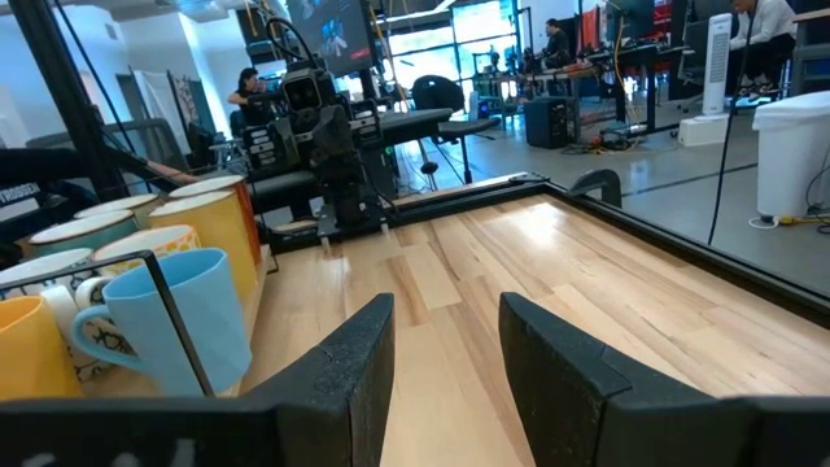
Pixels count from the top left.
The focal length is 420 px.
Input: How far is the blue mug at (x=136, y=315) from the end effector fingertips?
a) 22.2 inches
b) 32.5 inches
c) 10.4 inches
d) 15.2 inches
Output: c
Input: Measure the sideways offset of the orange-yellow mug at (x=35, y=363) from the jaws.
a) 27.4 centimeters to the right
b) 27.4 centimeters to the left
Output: b
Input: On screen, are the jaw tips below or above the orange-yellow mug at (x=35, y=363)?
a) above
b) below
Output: a
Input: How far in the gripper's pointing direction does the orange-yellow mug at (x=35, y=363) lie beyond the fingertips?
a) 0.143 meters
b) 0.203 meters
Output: a
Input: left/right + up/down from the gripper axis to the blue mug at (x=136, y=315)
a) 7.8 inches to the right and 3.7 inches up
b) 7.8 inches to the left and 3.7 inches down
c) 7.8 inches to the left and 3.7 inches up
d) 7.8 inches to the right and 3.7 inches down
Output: b
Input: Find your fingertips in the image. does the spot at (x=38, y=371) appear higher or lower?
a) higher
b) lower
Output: b
